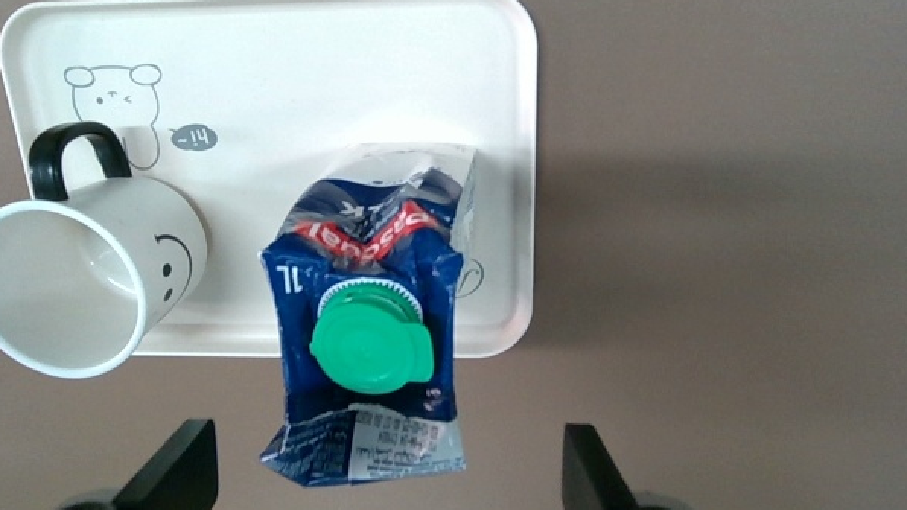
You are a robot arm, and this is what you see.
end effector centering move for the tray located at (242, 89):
99 mm left / 117 mm up
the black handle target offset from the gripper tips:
177 mm left / 82 mm up / 132 mm forward
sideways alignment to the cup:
202 mm left
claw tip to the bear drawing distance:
290 mm
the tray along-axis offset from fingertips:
193 mm
